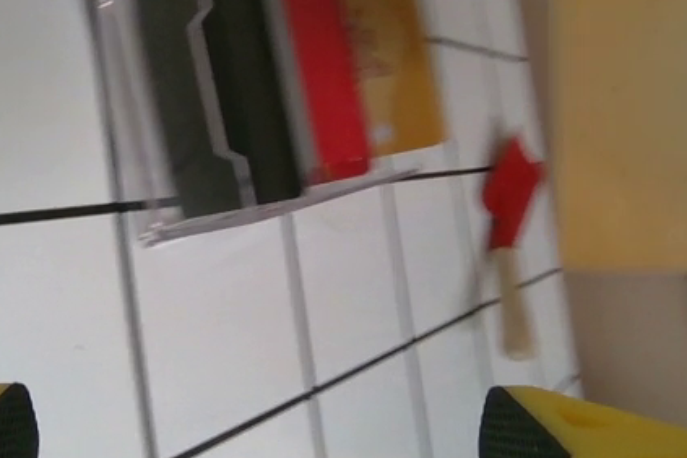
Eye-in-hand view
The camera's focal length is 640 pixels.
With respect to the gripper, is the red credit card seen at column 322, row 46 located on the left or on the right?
Right!
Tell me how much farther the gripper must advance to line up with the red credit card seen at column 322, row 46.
Approx. 182 mm.
